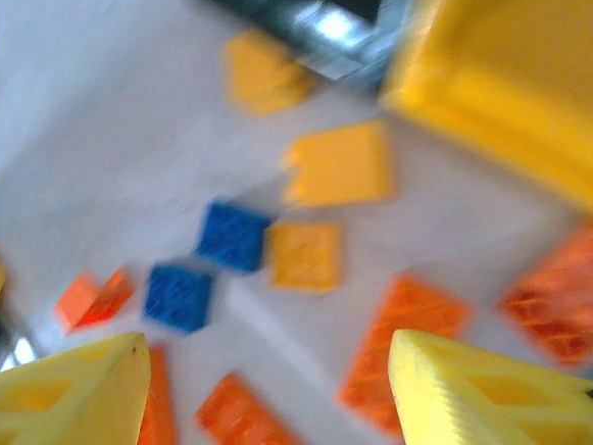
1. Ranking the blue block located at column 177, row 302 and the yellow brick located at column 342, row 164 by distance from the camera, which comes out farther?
blue block
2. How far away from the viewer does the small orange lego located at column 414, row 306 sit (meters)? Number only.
0.165
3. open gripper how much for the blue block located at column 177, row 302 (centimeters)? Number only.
3.3
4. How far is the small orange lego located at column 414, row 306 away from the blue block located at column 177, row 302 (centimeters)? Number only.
12.0
